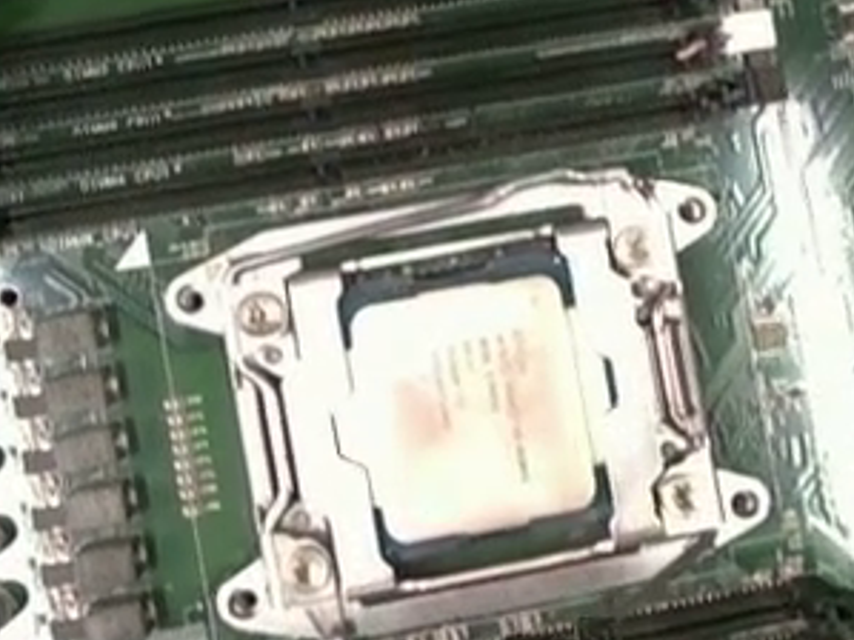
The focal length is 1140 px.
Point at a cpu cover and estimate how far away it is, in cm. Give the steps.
Location: (301, 401)
Edge pixels: (244, 450), (696, 362)
Size in pixels = sqrt((696 - 244)^2 + (450 - 362)^2) = 460 px
Physical size ≈ 8.3 cm
Distance = focal length * physical size / size in pixels = 1140 * 8.3 / 460 = 20.6 cm
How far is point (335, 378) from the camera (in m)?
0.202
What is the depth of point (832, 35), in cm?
22.0
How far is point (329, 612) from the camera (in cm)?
20.4
